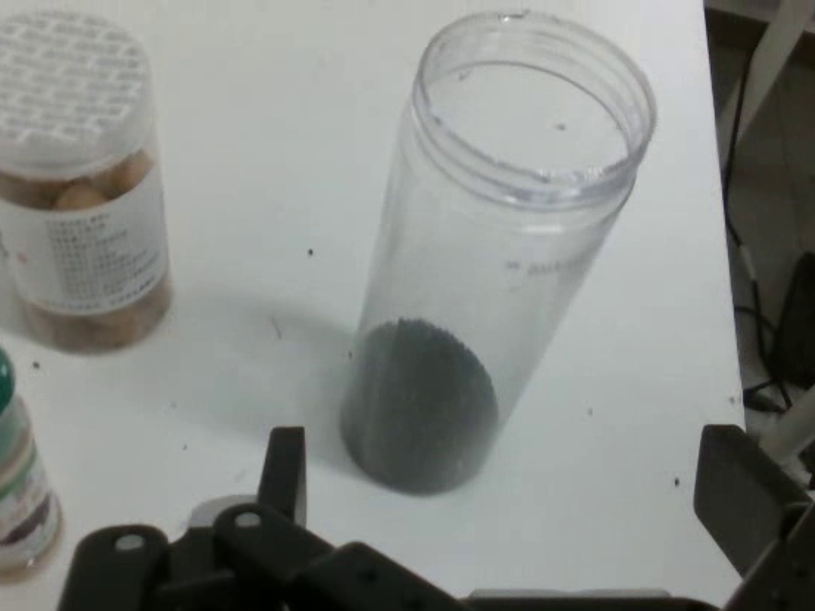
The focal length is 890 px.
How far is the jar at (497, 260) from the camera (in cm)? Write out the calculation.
True span ≈ 5.9 cm
Opposite edges: (380, 221), (577, 287)
Apparent span = √((577 − 380)² + (287 − 221)²) = 208 px
Distance from the camera = focal length × true span ÷ apparent span = 890 × 5.9 ÷ 208 = 25.2 cm
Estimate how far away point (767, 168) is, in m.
1.265
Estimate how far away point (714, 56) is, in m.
1.268
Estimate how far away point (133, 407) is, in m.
0.361
